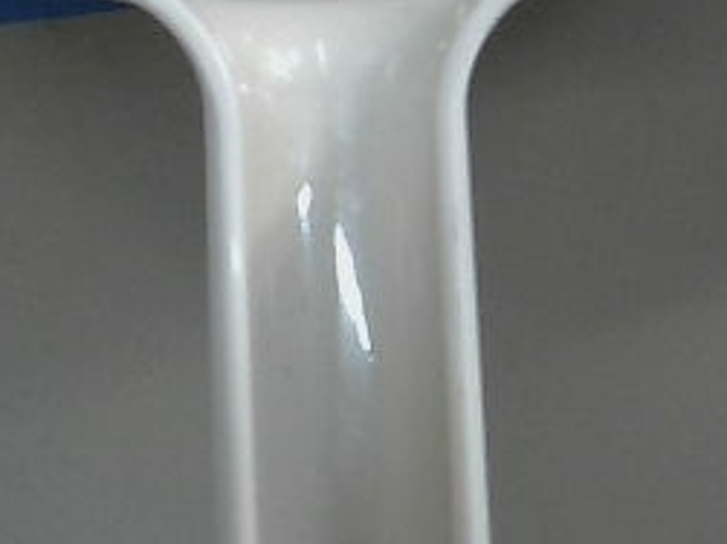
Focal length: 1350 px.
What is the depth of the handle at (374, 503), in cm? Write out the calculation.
True span ≈ 2.8 cm
Edge pixels: (223, 509), (484, 500)
Span in pixels = √((484 - 223)² + (509 - 500)²) = 261 px
Distance from the camera = focal length × true span / span in pixels = 1350 × 2.8 / 261 = 14.5 cm
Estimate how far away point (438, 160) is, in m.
0.151
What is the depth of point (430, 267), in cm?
15.1
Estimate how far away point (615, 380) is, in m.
0.249
